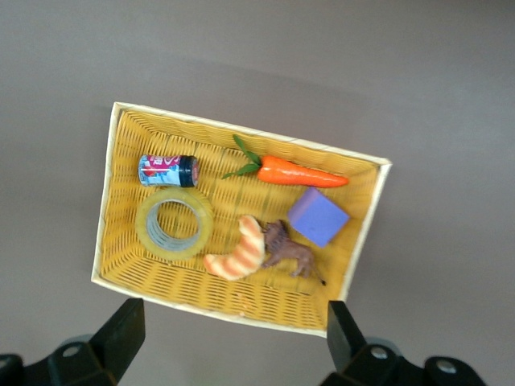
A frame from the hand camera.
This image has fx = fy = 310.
[request] Can you tell me the distance from the gripper's fingers to the yellow basket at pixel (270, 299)? No need to be exact. Spell it out.
[reply] fifteen inches
